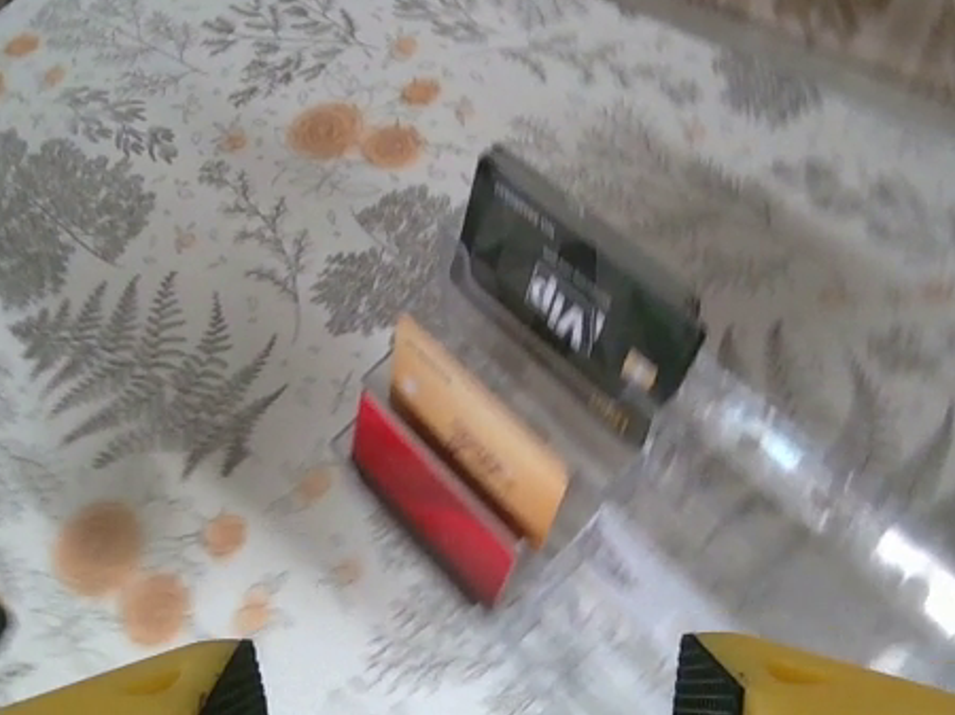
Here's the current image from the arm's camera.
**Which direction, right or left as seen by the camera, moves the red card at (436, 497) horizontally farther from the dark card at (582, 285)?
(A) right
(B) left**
(B)

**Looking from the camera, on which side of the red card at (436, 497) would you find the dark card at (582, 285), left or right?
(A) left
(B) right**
(B)

